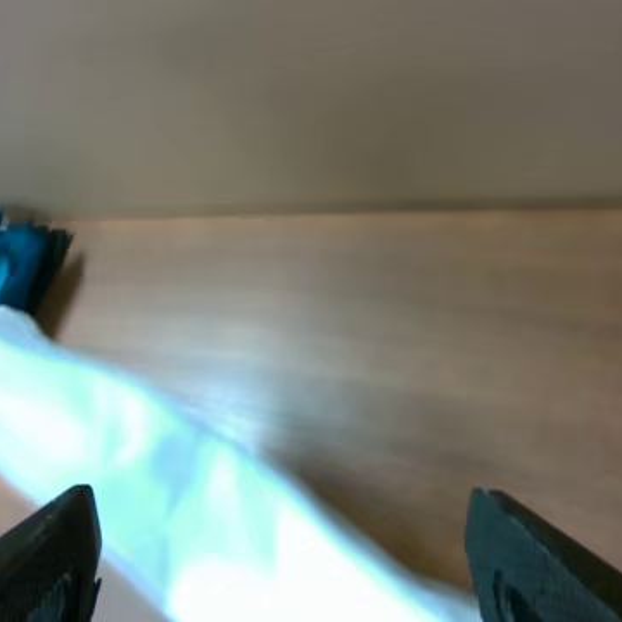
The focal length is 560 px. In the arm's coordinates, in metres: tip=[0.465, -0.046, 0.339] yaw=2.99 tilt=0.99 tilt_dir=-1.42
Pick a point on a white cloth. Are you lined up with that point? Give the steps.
White cloth: pixel (111, 443)
Spot straight below the gripper: (516, 586)
Gap right in the image ≈ -0.151 m
Gap up in the image ≈ 0.056 m
Image right, in the arm's axes = (cos(yaw), sin(yaw)) = (cos(2.99), sin(2.99)) = (-0.989, 0.151)
Image up, in the arm's axes = (-sin(yaw), cos(yaw)) = (-0.151, -0.989)
Move = gap right · image right + gap up · image up = -0.151 · (-0.989, 0.151) + 0.056 · (-0.151, -0.989) = (0.141, -0.078) m
New position = tip + move = (0.465, -0.046) + (0.141, -0.078) = (0.606, -0.124) m
Distance to move = √(0.141² + (-0.078)²) = 0.161 m
Lined up (within 0.02 m)? 0.161 ≥ 0.02, so no
